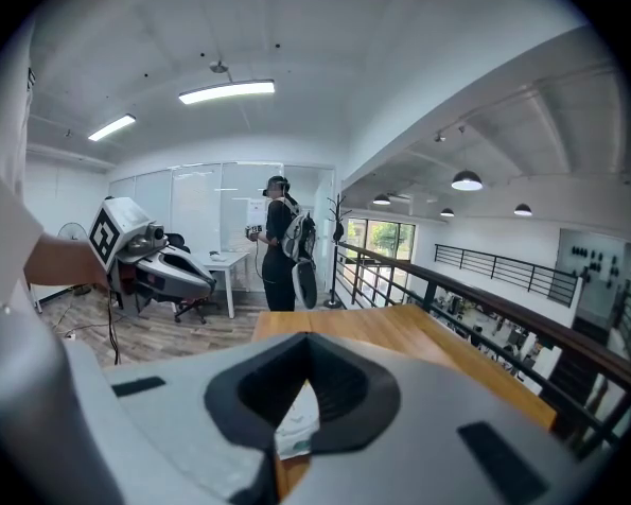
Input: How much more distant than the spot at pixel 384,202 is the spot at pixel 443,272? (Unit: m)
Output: about 1.52 metres
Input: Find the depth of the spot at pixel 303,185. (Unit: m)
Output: about 2.86 metres
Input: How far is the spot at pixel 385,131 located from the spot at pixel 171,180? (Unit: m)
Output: about 3.48 metres
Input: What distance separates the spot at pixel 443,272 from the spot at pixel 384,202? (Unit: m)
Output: about 4.56 metres
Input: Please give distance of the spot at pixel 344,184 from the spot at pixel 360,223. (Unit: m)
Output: about 3.55 metres
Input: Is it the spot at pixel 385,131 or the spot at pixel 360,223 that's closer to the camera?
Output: the spot at pixel 385,131
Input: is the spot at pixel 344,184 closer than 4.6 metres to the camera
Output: yes
